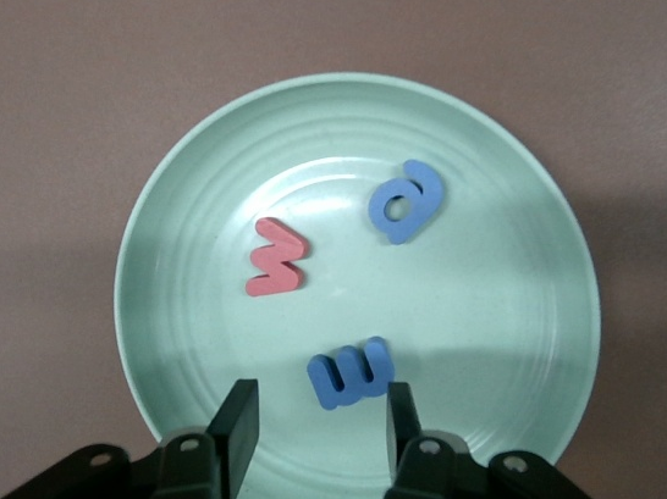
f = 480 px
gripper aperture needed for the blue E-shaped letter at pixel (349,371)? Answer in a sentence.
I'd say 2.4 cm.
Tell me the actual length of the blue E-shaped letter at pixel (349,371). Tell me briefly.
About 3.7 cm.
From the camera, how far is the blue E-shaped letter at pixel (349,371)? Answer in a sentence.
I'd say 21.1 cm.
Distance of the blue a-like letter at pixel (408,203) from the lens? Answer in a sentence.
It's roughly 20.1 cm from the lens.
